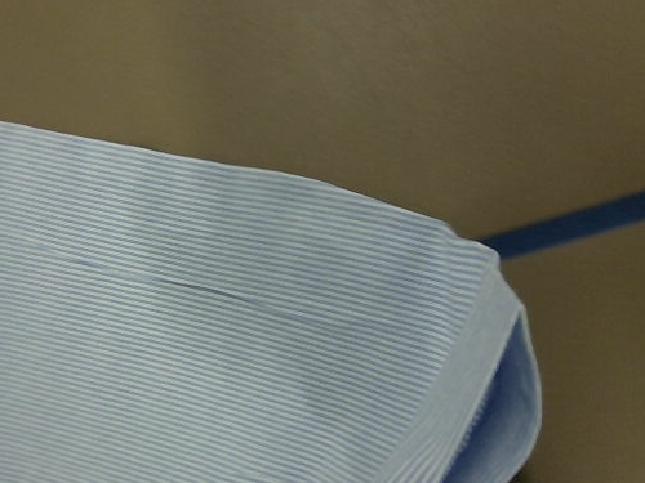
> Report the depth value at pixel (266,182).
[a] 23.5 cm
[b] 35.8 cm
[a]
> i need the depth for pixel (320,37)
[a] 11.8 cm
[b] 23.4 cm
[b]
> I need to know: is pixel (612,189) over 30 cm from the camera?
[a] No
[b] Yes
[a]
> Depth reading at pixel (410,117)?
[a] 11.1 cm
[b] 22.7 cm
[b]
> Estimate how far from the lens pixel (310,231) is.
[a] 55.6 cm
[b] 14.8 cm
[c] 35.7 cm
[d] 23.0 cm
[d]
> How far away from the viewer does pixel (152,162) sit?
[a] 24.4 cm
[b] 12.7 cm
[c] 46.8 cm
[a]
> how far apart pixel (310,231) and pixel (410,117)
[a] 2.7 cm
[b] 12.1 cm
[c] 25.8 cm
[d] 5.7 cm
[d]
> How far do you reckon pixel (320,37) is from pixel (266,182)?
[a] 12.6 cm
[b] 5.9 cm
[c] 57.0 cm
[d] 26.8 cm
[b]
